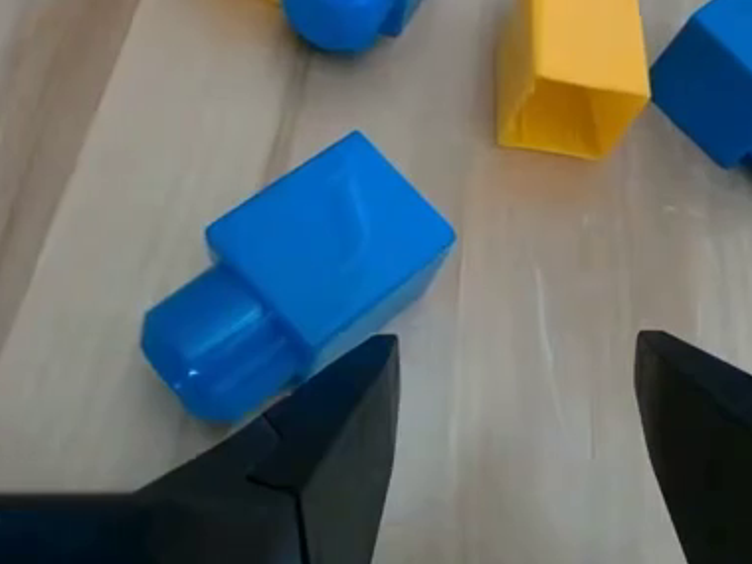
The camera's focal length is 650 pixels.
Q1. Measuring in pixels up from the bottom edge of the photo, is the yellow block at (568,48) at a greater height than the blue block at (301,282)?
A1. yes

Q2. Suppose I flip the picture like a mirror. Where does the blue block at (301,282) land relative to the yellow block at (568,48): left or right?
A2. right

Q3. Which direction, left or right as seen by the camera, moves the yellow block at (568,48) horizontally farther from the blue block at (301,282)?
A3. right

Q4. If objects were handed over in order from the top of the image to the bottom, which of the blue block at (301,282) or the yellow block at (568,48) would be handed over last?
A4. the blue block

